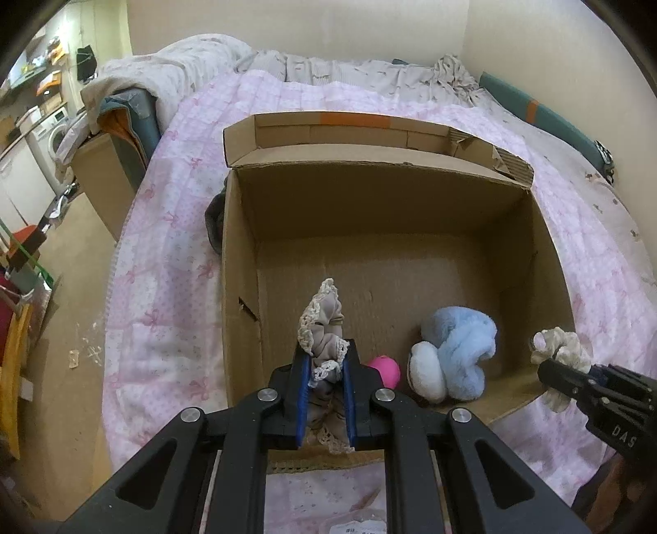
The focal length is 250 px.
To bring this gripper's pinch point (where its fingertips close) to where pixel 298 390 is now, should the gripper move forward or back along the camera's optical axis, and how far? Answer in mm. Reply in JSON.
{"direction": "back", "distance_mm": 51}

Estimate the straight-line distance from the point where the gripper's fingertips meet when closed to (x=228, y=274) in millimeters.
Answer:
65

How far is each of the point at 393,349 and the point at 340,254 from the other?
0.10m

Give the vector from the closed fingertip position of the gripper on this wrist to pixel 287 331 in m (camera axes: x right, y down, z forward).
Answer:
(-0.034, 0.011, 0.089)

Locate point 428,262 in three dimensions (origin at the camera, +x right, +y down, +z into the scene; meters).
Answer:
(0.111, -0.018, 0.259)

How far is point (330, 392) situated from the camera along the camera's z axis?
102mm

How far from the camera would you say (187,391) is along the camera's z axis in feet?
0.62

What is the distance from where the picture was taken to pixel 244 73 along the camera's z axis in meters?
0.56

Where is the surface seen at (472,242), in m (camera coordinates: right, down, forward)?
(0.183, -0.047, 0.276)

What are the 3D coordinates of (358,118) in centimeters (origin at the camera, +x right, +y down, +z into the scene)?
(4.5, -21.8, 29.3)

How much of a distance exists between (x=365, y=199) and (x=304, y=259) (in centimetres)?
8.3

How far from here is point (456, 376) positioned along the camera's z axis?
0.502ft

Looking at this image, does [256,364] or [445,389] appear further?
[256,364]

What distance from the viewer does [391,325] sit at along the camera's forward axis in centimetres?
23.0

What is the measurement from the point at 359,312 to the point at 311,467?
0.493 ft

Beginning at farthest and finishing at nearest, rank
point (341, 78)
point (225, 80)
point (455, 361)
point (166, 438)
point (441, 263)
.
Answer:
point (341, 78) > point (225, 80) > point (441, 263) > point (455, 361) > point (166, 438)

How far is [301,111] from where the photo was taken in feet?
0.91

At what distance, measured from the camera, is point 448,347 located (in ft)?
0.53

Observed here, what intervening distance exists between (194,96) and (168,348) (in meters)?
0.52

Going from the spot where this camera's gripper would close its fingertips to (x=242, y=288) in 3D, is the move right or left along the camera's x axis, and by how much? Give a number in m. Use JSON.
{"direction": "left", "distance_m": 0.055}

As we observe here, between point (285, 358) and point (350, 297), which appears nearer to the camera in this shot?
point (285, 358)

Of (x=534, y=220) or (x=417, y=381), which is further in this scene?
(x=534, y=220)

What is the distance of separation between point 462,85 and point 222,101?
1335 millimetres

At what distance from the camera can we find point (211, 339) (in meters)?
0.23

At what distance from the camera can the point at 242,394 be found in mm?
126

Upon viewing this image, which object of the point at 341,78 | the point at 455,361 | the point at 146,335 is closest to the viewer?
the point at 455,361

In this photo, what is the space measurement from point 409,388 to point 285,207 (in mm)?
187
